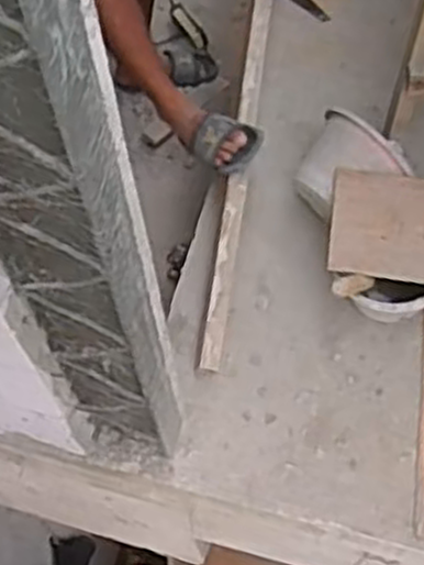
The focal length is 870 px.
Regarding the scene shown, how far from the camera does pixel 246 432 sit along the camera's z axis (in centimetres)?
159.1

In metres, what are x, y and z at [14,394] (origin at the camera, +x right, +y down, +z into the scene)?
(-0.315, 0.178, 1.379)

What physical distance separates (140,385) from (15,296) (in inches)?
10.91

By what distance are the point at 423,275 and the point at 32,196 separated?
86.6 cm

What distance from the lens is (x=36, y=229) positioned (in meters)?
0.967

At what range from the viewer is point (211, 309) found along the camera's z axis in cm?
164.9

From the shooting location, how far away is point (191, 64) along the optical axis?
2.250m

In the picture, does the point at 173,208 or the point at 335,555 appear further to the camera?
the point at 173,208

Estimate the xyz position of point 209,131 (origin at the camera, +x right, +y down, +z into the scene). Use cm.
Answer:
(-0.6, -29.5, 170.4)

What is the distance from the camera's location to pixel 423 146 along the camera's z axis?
71.93 inches

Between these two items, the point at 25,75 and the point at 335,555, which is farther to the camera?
the point at 335,555

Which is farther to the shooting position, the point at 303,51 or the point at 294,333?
the point at 303,51

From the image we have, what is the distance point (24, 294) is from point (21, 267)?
4.3 cm

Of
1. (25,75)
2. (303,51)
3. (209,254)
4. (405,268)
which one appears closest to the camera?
(25,75)

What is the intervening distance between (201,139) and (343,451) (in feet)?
2.158

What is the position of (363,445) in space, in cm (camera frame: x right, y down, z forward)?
(27.3, 29.5, 157.2)

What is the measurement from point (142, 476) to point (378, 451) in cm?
43.2

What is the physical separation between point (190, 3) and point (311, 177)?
0.919m

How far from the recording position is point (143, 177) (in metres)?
2.237

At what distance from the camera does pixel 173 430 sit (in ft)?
5.194

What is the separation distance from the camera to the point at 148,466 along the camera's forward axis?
5.185 feet

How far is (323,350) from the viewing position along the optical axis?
5.473 ft

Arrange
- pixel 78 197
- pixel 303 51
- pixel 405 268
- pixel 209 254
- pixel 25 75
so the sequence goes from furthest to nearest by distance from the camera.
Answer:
pixel 303 51 > pixel 209 254 > pixel 405 268 > pixel 78 197 > pixel 25 75
